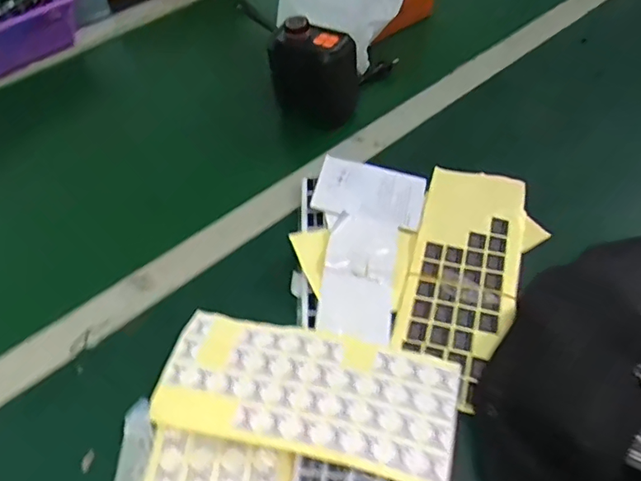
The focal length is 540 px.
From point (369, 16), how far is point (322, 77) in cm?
11.2

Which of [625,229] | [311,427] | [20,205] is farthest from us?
[20,205]

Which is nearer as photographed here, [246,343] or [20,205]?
[246,343]

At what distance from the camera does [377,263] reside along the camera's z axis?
45.2cm

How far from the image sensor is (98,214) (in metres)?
1.037

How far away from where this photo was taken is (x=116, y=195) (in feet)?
3.331

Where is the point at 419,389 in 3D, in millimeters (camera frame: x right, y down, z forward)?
(69, 104, 380)

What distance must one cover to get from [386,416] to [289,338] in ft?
0.306

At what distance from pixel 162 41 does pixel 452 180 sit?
1.706ft

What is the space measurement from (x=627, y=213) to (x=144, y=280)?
54.9 centimetres

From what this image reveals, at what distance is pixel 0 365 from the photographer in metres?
0.433

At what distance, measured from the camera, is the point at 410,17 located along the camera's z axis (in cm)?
72.0

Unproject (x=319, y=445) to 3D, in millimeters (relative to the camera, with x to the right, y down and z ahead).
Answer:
(-1, 132, 351)

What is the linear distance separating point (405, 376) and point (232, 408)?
0.404 ft

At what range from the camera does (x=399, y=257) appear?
0.465 m

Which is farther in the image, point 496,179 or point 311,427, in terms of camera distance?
point 496,179

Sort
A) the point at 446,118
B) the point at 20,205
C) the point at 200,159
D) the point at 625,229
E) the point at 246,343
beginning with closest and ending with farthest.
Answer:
the point at 246,343, the point at 446,118, the point at 625,229, the point at 200,159, the point at 20,205

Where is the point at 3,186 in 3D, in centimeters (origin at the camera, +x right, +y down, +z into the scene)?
(-58.4, -10.0, 101.1)

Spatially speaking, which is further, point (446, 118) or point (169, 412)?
point (446, 118)

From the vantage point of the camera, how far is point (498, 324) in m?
0.413

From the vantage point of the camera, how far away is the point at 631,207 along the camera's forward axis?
25.27 inches

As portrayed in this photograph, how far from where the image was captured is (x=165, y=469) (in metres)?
0.361

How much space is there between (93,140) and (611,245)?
2.795 feet
